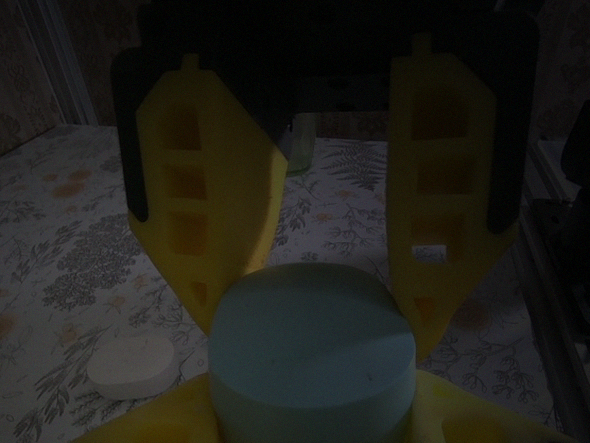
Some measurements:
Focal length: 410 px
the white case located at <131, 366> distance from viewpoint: 11 inches.
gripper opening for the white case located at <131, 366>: 2 inches.
